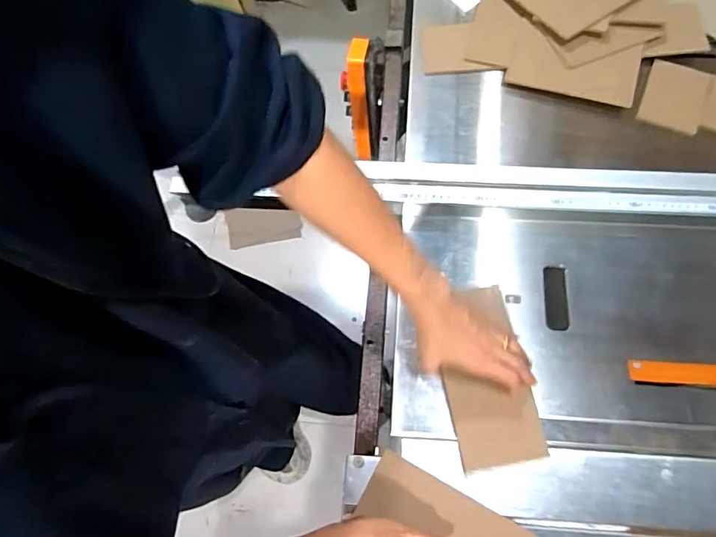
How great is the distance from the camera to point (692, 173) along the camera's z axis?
63.0cm

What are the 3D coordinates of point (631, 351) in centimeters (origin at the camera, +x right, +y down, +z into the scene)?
(34.2, 10.4, 58.6)

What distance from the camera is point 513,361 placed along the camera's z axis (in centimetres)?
52.6

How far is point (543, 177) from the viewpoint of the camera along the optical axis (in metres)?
0.642

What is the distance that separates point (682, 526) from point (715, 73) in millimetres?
672

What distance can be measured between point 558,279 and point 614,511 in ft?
0.913

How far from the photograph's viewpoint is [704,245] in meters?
0.628

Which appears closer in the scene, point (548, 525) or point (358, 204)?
point (358, 204)

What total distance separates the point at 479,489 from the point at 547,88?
580 millimetres

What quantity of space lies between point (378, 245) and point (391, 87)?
53.0cm

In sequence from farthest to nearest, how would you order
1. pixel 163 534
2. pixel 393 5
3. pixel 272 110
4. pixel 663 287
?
pixel 393 5 → pixel 663 287 → pixel 163 534 → pixel 272 110

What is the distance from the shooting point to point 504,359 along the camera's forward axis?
1.715ft

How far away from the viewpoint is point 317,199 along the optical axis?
404 mm

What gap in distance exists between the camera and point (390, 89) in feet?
2.838

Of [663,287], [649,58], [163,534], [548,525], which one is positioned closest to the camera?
[163,534]

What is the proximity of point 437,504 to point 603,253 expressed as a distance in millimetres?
387

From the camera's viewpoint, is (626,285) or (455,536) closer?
(455,536)

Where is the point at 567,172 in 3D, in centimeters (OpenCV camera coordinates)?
(28.4, -13.0, 64.0)

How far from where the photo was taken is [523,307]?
0.622 meters

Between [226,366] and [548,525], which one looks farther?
[548,525]

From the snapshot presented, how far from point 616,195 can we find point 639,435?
30.3cm

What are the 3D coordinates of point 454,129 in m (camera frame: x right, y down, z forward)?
(0.146, -0.209, 0.720)

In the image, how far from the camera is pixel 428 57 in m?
0.780
